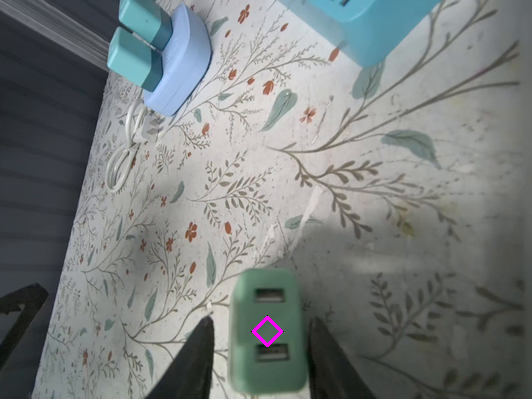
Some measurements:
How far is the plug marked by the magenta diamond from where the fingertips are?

The plug marked by the magenta diamond is located 1.5 centimetres from the end effector's fingertips.

